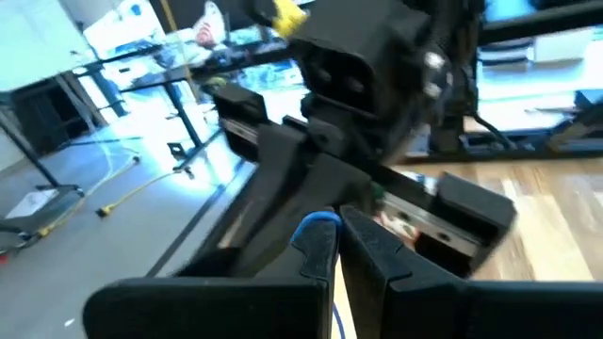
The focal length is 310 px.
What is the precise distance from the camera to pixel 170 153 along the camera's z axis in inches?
125.55

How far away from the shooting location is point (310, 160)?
0.169 metres

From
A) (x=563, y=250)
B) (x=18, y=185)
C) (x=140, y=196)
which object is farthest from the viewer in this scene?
(x=18, y=185)

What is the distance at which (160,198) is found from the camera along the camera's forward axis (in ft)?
8.017

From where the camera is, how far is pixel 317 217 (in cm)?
9.6

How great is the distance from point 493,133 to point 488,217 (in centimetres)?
49.6

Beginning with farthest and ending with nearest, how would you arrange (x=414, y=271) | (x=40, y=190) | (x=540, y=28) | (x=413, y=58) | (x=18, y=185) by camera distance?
(x=18, y=185), (x=40, y=190), (x=540, y=28), (x=413, y=58), (x=414, y=271)

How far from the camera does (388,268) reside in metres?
0.063

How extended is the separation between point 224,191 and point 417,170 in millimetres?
1894

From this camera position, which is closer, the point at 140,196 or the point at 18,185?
the point at 140,196

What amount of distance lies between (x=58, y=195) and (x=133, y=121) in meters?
1.746

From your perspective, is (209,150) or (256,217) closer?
(256,217)

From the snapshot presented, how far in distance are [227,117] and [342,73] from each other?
0.096m

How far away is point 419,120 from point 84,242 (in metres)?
2.663

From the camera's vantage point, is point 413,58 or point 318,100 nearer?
point 413,58

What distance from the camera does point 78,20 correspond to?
3.049m

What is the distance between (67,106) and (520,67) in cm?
477.4

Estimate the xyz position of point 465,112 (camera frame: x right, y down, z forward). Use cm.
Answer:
(26.3, -9.7, 49.3)

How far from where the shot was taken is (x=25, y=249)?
2328 mm

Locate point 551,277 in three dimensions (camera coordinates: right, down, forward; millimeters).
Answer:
(273, 116, 333)

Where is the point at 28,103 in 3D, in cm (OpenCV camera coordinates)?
(-306.9, -77.2, 335.7)

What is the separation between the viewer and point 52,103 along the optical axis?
3.501 meters

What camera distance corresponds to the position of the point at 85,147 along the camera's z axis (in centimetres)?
409.2
